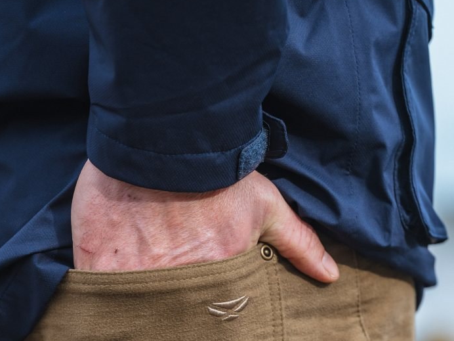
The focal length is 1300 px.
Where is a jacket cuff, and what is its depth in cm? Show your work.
Location: (187, 164)
Endpoints: (95, 165), (287, 151)
Size in pixels = sqrt((287 - 95)^2 + (165 - 151)^2) = 193 px
Physical size ≈ 10.8 cm
Depth = focal length * physical size / size in pixels = 1300 * 10.8 / 193 = 72.7 cm
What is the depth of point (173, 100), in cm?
71.4
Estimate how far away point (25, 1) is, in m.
0.773
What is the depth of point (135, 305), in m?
0.751
